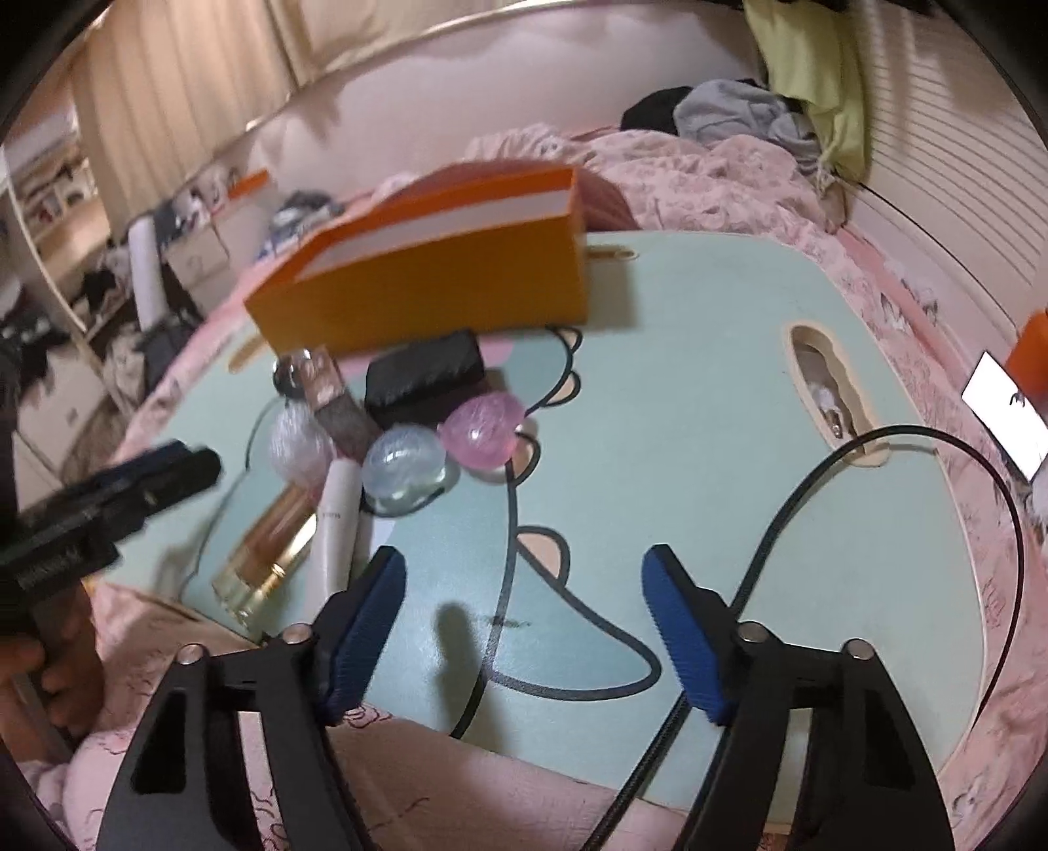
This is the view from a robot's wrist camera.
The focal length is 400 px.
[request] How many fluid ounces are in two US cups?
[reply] 16 fluid ounces
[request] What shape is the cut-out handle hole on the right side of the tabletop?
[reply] It is a long, rounded oval with a wavy edge.
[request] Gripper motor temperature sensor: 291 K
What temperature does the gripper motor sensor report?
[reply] 291 K
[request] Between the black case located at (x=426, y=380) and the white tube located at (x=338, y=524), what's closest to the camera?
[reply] the white tube
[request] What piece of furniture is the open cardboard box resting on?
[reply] A small table
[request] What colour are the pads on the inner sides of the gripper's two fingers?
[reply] Blue
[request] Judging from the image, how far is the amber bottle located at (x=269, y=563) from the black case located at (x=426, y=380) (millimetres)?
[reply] about 109 mm
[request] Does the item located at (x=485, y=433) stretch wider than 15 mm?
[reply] yes
